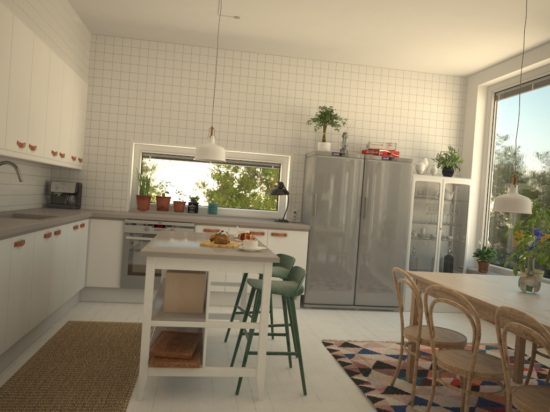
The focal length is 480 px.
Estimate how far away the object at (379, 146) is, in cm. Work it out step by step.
Endpoints: (366, 145), (396, 146)
True size: about 35.2 cm
Size in pixels = sqrt((396 - 366)^2 + (146 - 145)^2) = 30 px
Distance = focal length * true size / size in pixels = 480 * 35.2 / 30 = 563.2 cm
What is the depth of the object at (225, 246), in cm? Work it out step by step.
Endpoints: (200, 243), (241, 245)
True size: about 28.0 cm
Size in pixels = sqrt((241 - 200)^2 + (245 - 243)^2) = 41 px
Distance = focal length * true size / size in pixels = 480 * 28.0 / 41 = 327.8 cm
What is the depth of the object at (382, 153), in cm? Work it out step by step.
Endpoints: (361, 151), (399, 154)
True size: about 43.9 cm
Size in pixels = sqrt((399 - 361)^2 + (154 - 151)^2) = 38 px
Distance = focal length * true size / size in pixels = 480 * 43.9 / 38 = 554.5 cm
